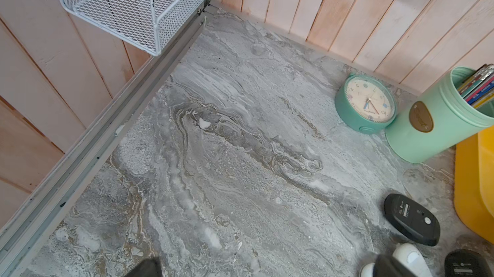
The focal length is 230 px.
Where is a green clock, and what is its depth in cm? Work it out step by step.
Position in the image: (365, 106)
Edges: (341, 86), (390, 122)
Span in the image = √((390 - 341)² + (122 - 86)²) = 61 px
Physical span ≈ 11.8 cm
Depth = focal length · physical span / span in the image = 230 · 11.8 / 61 = 44.5 cm
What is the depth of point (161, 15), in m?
0.245
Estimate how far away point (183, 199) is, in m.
0.332
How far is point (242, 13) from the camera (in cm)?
56.7
